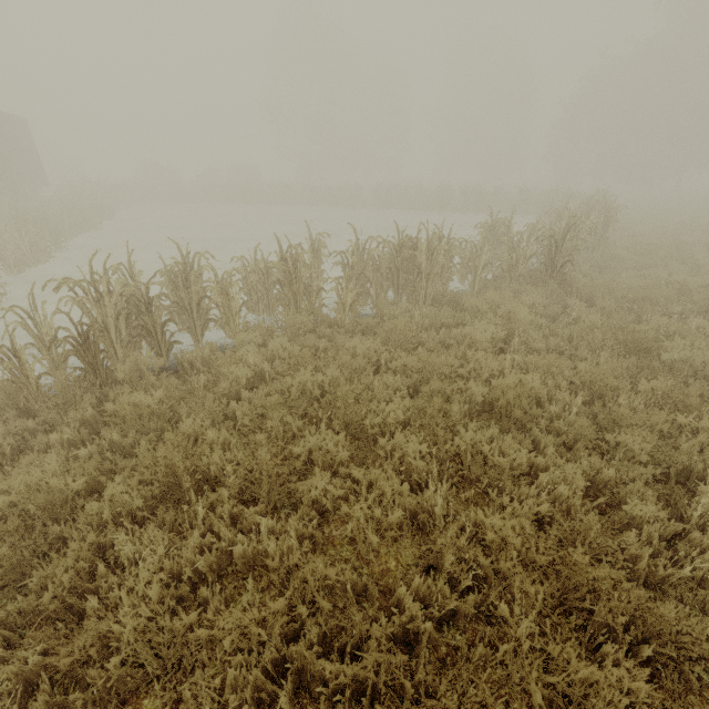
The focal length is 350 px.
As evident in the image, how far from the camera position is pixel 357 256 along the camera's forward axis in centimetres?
823

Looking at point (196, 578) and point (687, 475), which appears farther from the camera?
point (687, 475)

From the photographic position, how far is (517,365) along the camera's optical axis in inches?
232

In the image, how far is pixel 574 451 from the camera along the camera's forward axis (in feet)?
13.6

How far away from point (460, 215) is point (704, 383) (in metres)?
22.4

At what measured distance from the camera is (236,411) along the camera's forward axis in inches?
176

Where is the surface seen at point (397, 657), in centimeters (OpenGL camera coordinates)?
(25, -174, -204)

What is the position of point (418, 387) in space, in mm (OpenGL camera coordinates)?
(953, -489, -5305)

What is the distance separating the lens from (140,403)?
170 inches

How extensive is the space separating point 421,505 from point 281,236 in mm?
18760

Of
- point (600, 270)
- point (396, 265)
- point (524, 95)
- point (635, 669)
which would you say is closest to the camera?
point (635, 669)

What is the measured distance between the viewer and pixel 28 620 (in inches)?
108

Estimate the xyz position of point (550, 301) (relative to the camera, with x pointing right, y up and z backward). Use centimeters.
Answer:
(436, 117, -791)

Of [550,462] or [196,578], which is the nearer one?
[196,578]

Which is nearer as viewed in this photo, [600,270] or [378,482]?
[378,482]

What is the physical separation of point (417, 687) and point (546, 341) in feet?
20.1

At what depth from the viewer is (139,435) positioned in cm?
434

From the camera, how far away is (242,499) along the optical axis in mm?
3730

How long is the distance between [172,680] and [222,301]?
5156mm

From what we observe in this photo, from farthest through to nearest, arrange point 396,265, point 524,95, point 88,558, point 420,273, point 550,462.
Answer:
point 524,95 → point 396,265 → point 420,273 → point 550,462 → point 88,558
